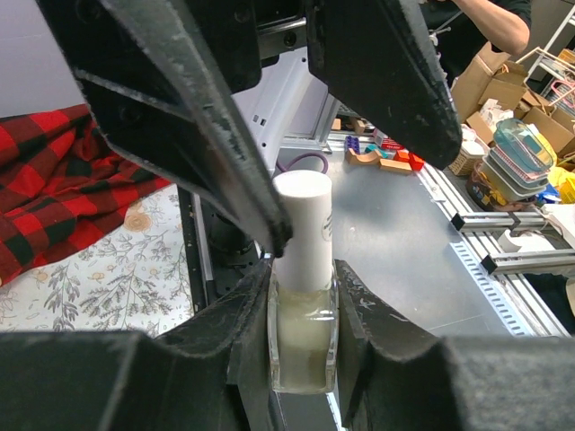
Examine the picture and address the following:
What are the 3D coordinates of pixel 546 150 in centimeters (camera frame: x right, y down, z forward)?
(165.9, -41.7, 236.3)

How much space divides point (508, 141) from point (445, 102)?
265.2cm

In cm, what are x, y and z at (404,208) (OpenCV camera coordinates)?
(24.1, -1.4, 78.0)

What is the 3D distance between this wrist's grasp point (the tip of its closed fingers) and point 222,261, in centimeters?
42.8

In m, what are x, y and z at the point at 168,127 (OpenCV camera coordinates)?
(-0.035, -0.026, 0.116)

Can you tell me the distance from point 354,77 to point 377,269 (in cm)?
54.8

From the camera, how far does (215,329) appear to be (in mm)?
81

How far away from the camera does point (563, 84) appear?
11.371ft

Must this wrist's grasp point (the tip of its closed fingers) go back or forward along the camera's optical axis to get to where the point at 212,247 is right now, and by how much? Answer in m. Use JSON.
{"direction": "forward", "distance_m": 0.424}

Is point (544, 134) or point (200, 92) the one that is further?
point (544, 134)

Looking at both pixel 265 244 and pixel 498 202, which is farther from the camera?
pixel 498 202

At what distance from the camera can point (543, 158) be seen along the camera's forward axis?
2.28m

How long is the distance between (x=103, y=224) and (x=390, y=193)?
0.54m

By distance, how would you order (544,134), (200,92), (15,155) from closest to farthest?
1. (200,92)
2. (15,155)
3. (544,134)

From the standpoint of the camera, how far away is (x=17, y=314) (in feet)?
1.49

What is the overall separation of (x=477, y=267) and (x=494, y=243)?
10.4 centimetres

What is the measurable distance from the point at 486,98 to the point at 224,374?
3380mm

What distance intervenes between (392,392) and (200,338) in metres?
0.04

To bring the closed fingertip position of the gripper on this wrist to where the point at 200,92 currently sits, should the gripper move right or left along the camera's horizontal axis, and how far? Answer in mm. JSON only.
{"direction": "left", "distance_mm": 24}

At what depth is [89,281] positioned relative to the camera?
0.50 metres

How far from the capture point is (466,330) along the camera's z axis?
589mm

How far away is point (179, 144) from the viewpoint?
114 mm

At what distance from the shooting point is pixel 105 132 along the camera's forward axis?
12.3 cm

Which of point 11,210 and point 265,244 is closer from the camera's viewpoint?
point 265,244

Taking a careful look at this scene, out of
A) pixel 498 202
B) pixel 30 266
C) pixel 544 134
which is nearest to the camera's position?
pixel 30 266

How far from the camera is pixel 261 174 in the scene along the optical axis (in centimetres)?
8.2

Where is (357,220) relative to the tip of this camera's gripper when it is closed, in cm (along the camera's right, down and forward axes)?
(12.5, -1.1, 56.9)
